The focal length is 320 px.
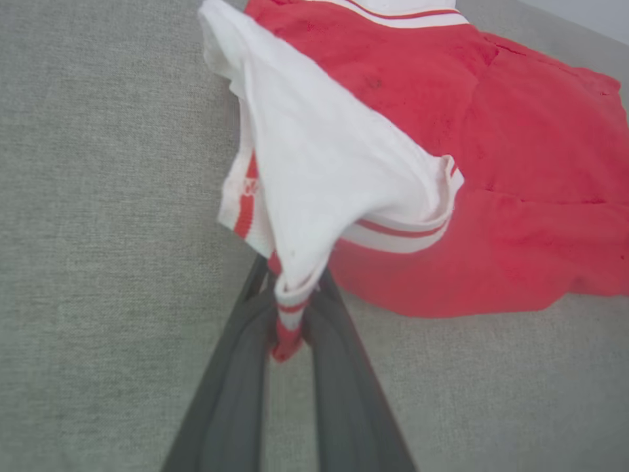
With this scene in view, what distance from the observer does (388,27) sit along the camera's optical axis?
9.07 inches

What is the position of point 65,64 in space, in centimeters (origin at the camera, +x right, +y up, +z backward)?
(-13.8, 9.5, -16.6)

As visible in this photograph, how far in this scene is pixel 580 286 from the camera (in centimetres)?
23.6

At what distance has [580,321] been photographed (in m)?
0.239

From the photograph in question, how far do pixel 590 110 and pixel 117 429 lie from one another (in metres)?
0.409

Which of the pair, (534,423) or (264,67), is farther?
(534,423)

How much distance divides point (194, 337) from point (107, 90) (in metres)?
0.142

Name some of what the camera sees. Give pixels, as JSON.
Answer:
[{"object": "white sleeve", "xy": [320, 164]}, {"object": "cloth", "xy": [287, 321]}]

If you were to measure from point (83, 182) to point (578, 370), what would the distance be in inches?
13.36

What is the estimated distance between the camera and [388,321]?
18.8cm

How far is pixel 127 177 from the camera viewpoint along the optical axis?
0.527 ft

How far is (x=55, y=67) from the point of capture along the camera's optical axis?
16.3cm

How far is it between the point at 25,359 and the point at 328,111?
0.161m

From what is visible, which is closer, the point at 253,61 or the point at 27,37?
the point at 253,61

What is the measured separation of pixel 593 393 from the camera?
0.236 meters

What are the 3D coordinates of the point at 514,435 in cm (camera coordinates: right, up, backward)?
(12.8, -12.8, -20.7)

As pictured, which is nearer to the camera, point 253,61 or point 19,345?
point 253,61

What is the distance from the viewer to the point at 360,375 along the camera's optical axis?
64 millimetres
